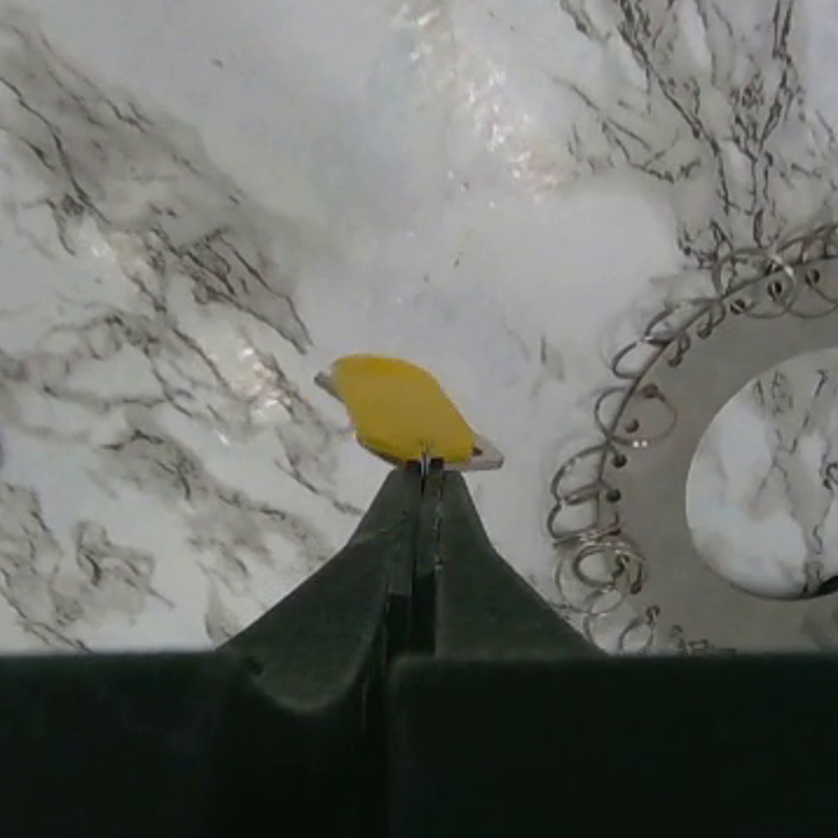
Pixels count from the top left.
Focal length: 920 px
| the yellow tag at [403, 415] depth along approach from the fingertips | 1.7 cm |
